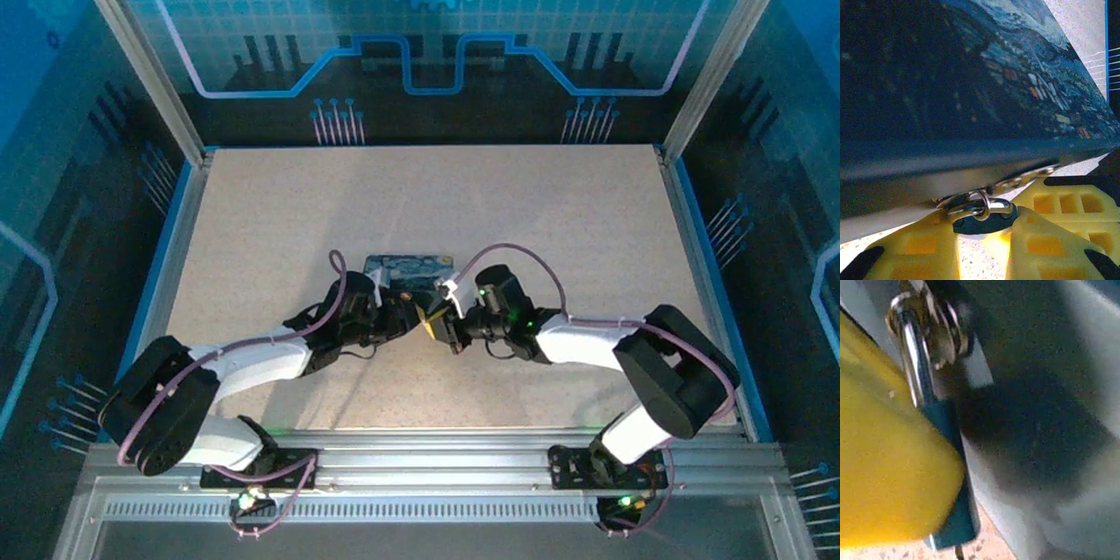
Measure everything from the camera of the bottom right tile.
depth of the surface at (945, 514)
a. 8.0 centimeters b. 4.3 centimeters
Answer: a
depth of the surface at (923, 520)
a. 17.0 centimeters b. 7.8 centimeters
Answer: b
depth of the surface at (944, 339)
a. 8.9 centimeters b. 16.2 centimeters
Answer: a
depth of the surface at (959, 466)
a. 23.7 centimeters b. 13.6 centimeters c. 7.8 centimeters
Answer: c
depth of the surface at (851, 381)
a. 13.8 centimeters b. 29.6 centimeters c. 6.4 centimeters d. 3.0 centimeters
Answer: c
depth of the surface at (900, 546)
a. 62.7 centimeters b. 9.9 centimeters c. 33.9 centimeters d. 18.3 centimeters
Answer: d
